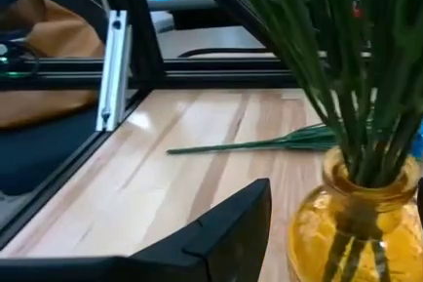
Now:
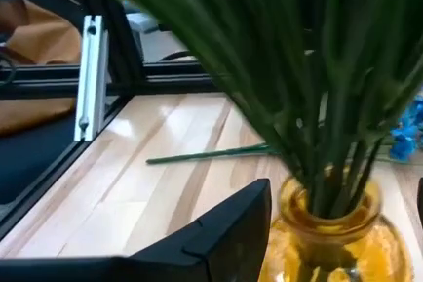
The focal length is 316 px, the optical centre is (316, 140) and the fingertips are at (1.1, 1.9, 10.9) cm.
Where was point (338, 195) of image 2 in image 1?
[381, 166]
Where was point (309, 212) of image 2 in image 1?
[351, 180]
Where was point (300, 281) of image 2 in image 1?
[334, 252]
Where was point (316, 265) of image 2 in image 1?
[352, 234]
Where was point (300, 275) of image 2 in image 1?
[334, 246]
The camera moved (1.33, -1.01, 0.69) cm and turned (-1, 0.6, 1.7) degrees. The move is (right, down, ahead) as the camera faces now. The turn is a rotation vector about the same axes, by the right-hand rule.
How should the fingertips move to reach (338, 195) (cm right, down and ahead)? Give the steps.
In image 1: (381, 166)
Lens distortion: small
Corrected for the turn = (381, 166) rotated by (1, -0.6, -1.7) degrees = (378, 159)
Shift in x = 378 − 338 = 40 px
Pixels from centre = 378 − 316 = 62 px
Depth = (focal length × move right − pixels from centre × move ahead) ÷ shift = (316 × 1.33 − 62 × 0.69) ÷ 40 = (420.28 − 42.78) ÷ 40 = 377.5 ÷ 40 = 9.4 cm
Right of the camera = (x − centre x) × depth ÷ focal length = (338 − 316) × 9.4 ÷ 316 = 0.7 cm
Down from the camera = (y − centre y) × depth ÷ focal length = (195 − 140) × 9.4 ÷ 316 = 1.6 cm
Offset = (right, down, depth) − fingertips = (0.7, 1.6, 9.4) − (1.1, 1.9, 10.9) = (-0.4, -0.3, -1.5) cm
Between the fingers? yes
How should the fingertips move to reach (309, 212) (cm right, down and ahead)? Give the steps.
In image 1: (351, 180)
Lens distortion: small
Corrected for the turn = (351, 180) rotated by (1, -0.6, -1.7) degrees = (349, 173)
Shift in x = 349 − 309 = 40 px
Pixels from centre = 349 − 316 = 33 px
Depth = (focal length × move right − pixels from centre × move ahead) ÷ shift = (316 × 1.33 − 33 × 0.69) ÷ 40 = (420.28 − 22.77) ÷ 40 = 397.51 ÷ 40 = 9.9 cm
Right of the camera = (x − centre x) × depth ÷ focal length = (309 − 316) × 9.9 ÷ 316 = -0.2 cm
Down from the camera = (y − centre y) × depth ÷ focal length = (212 − 140) × 9.9 ÷ 316 = 2.3 cm
Offset = (right, down, depth) − fingertips = (-0.2, 2.3, 9.9) − (1.1, 1.9, 10.9) = (-1.3, 0.4, -1.0) cm
Between the fingers? yes
